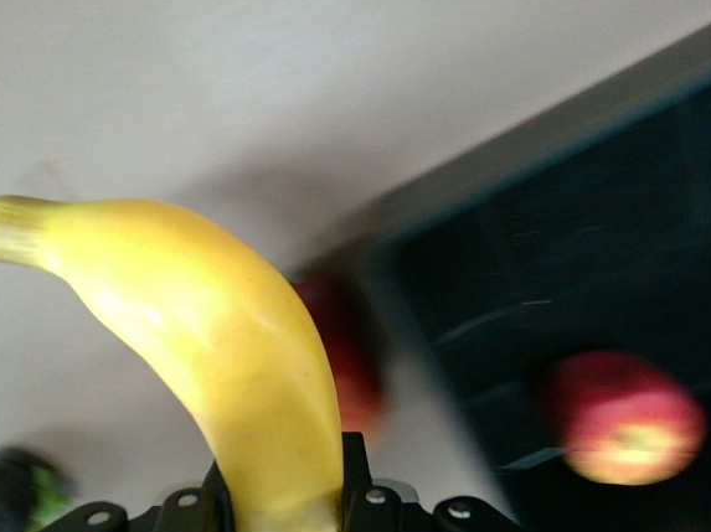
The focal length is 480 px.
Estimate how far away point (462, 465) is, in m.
0.34
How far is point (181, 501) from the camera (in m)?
0.12
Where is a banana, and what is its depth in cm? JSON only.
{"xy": [174, 284], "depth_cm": 10.7}
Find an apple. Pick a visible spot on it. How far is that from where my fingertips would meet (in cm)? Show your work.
Where the fingertips would meet: pixel (295, 459), depth ≈ 16.4 cm
Apple: pixel (628, 424), depth ≈ 25.8 cm
Ahead = object depth − fingertip depth = 25.8 − 16.4 = 9.4 cm
Right of the fingertips ≈ 17.5 cm
Down from the fingertips ≈ 1.7 cm
Straight-line distance = √(ahead² + right² + down²) = √(9.4² + 17.5² + 1.7²) = 19.9 cm
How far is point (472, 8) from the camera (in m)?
0.24
